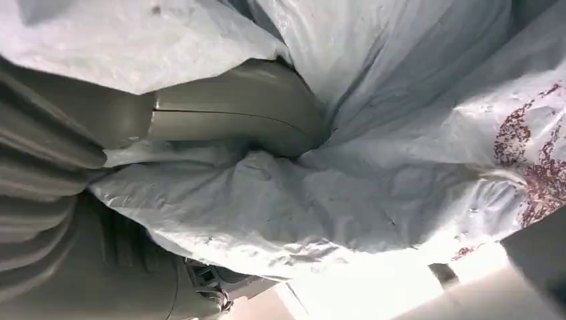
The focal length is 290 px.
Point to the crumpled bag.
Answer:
(400, 133)

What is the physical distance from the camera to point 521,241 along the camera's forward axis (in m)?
0.242
